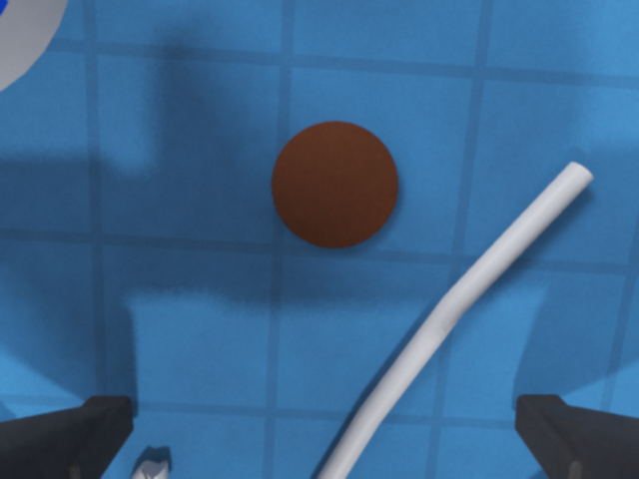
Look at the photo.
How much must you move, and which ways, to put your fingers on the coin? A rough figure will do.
Right 0 cm, up 5 cm, forward 0 cm.

